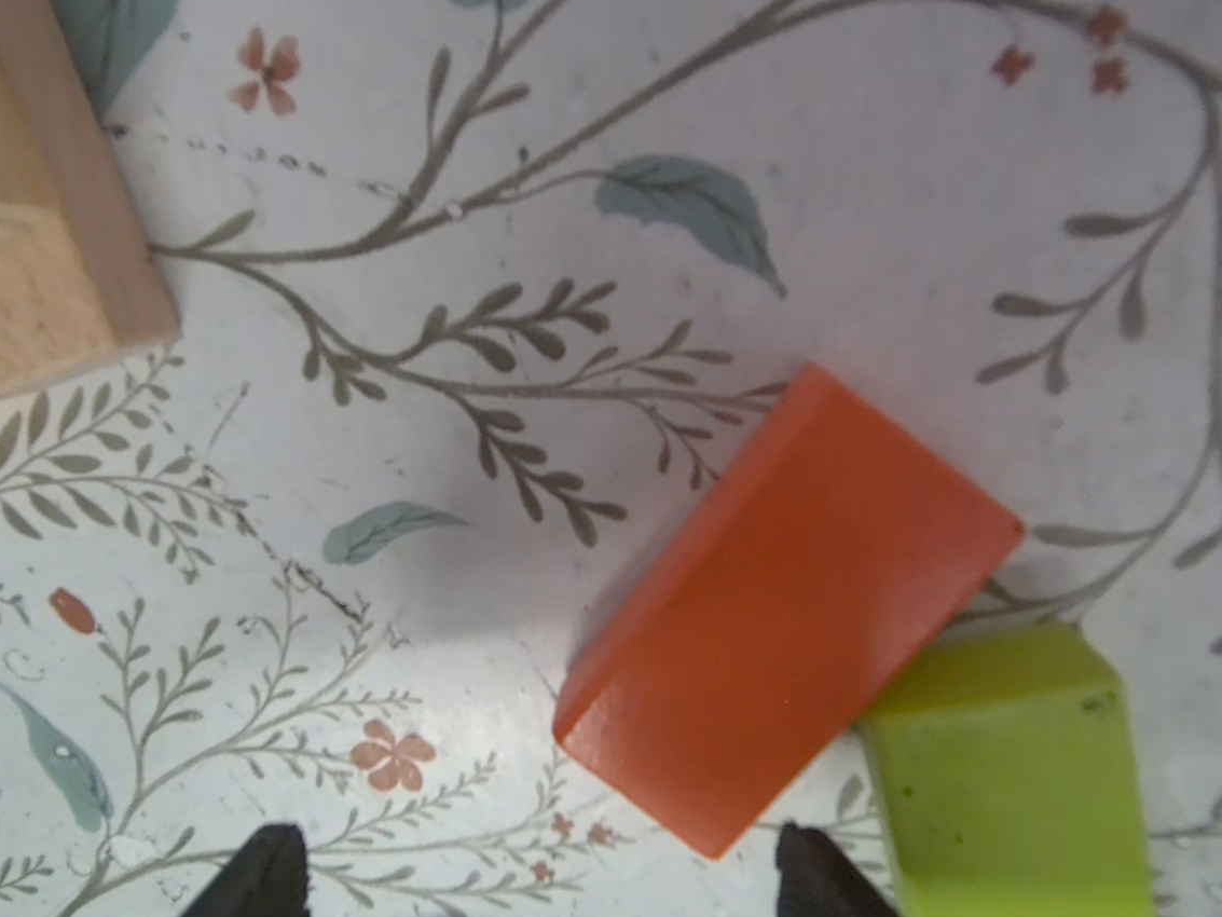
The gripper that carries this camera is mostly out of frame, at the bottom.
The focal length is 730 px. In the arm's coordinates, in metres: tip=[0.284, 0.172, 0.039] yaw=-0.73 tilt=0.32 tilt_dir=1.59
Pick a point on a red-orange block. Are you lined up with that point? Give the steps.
Red-orange block: at (840, 544)
Spot straight below the gripper: (569, 745)
Offset right in the picture ≈ 0.036 m
Offset up in the picture ≈ 0.041 m
Picture right, in the arm's axes = (cos(yaw), sin(yaw)) = (cos(-0.73), sin(-0.73)) = (0.745, -0.667)
Picture up, in the arm's axes = (-sin(yaw), cos(yaw)) = (0.667, 0.745)
Move = offset right × picture right + offset up × picture up = 0.036 × (0.745, -0.667) + 0.041 × (0.667, 0.745) = (0.054, 0.007) m
Goal = tip + move = (0.284, 0.172) + (0.054, 0.007) = (0.338, 0.179) m
Distance to move = √(0.054² + 0.007²) = 0.054 m
Lined up (within 0.02 m)? 0.054 ≥ 0.02, so no
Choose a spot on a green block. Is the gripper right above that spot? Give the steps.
Green block: at (998, 728)
Spot straight below the gripper: (569, 745)
Offset right in the picture ≈ 0.056 m
Offset up in the picture ≈ 0.020 m
Picture right, in the arm's axes = (cos(yaw), sin(yaw)) = (cos(-0.73), sin(-0.73)) = (0.745, -0.667)
Picture up, in the arm's axes = (-sin(yaw), cos(yaw)) = (0.667, 0.745)
Move = offset right × picture right + offset up × picture up = 0.056 × (0.745, -0.667) + 0.020 × (0.667, 0.745) = (0.055, -0.022) m
Goal = tip + move = (0.284, 0.172) + (0.055, -0.022) = (0.339, 0.150) m
Distance to move = √(0.055² + (-0.022)²) = 0.059 m
Lined up (within 0.02 m)? 0.059 ≥ 0.02, so no
